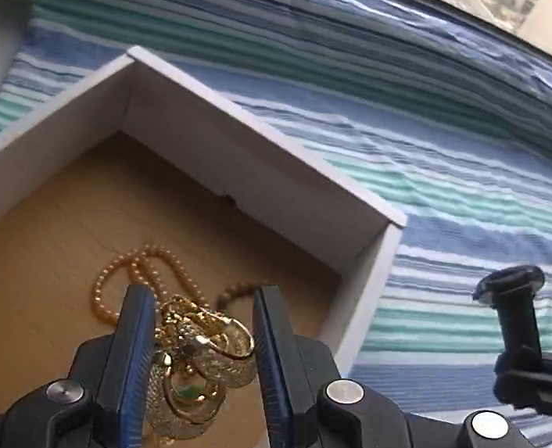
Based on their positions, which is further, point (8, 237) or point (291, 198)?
point (291, 198)

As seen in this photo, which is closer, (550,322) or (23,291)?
(23,291)

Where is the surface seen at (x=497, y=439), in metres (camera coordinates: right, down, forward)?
(0.040, 0.038, 0.072)

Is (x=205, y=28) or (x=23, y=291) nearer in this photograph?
(x=23, y=291)

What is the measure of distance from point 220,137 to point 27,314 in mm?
241

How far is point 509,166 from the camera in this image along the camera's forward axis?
2.561 ft

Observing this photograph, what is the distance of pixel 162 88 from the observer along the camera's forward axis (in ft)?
1.46

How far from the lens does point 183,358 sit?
119 mm

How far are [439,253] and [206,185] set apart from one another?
303mm

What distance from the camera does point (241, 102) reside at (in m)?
0.61

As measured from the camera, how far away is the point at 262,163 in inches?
17.86

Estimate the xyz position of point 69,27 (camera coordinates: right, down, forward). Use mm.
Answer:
(-270, -261, 563)

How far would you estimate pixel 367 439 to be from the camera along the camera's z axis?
72 millimetres

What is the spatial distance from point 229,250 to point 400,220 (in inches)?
6.53

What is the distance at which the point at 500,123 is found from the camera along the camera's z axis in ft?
2.67

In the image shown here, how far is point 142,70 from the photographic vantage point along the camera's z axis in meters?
0.44

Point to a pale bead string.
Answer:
[125, 276]

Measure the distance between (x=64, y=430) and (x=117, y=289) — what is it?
34.6 cm
